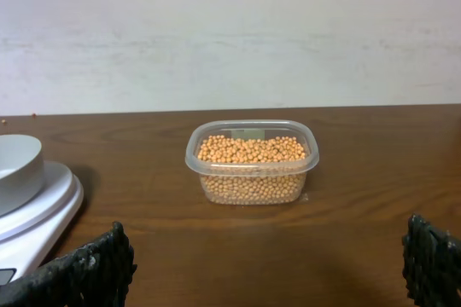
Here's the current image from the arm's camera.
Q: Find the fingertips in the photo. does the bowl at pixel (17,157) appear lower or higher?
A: In the photo, the bowl at pixel (17,157) appears higher than the fingertips.
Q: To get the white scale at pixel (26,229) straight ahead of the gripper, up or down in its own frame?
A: Move down.
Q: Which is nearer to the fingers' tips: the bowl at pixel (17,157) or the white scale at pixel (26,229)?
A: Pretty sure it's the white scale.
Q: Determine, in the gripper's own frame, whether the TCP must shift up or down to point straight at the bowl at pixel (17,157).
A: Move the gripper down.
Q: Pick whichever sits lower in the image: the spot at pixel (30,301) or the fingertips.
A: In the image, the spot at pixel (30,301) appears lower than the fingertips.
